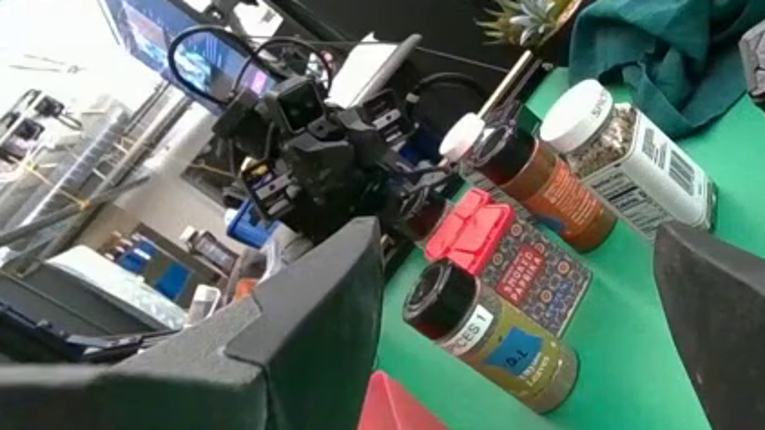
To find the dark green cloth at 658,31 in a copy of this photo flipped top-to-bottom, should you look on the left or right? Return JSON. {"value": "right"}
If the brown jar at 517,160 were pushed a little toward the left edge of the frame, would it get farther from the centre? Return JSON. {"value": "no"}
